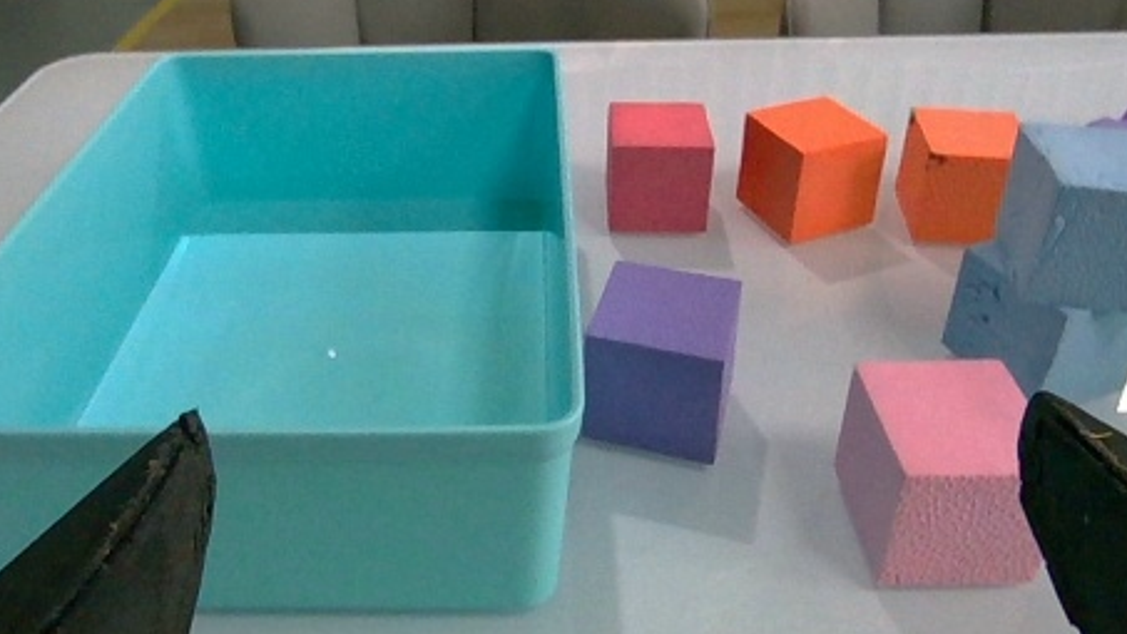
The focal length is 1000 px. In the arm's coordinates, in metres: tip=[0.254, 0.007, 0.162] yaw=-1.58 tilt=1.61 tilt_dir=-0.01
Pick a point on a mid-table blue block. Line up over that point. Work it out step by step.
Mid-table blue block: pixel (660, 336)
Spot straight below the gripper: below the image
Error right in the image ≈ 0.063 m
Error up in the image ≈ 0.257 m
Image right, in the arm's axes = (cos(yaw), sin(yaw)) = (cos(-1.58), sin(-1.58)) = (-0.009, -1.000)
Image up, in the arm's axes = (-sin(yaw), cos(yaw)) = (1.000, -0.009)
Move = error right · image right + error up · image up = 0.063 · (-0.009, -1.000) + 0.257 · (1.000, -0.009) = (0.256, -0.065) m
New position = tip + move = (0.254, 0.007) + (0.256, -0.065) = (0.510, -0.058) m
Distance to move = √(0.256² + (-0.065)²) = 0.264 m
Lined up to begin with (within 0.02 m)? 0.264 ≥ 0.02, so no
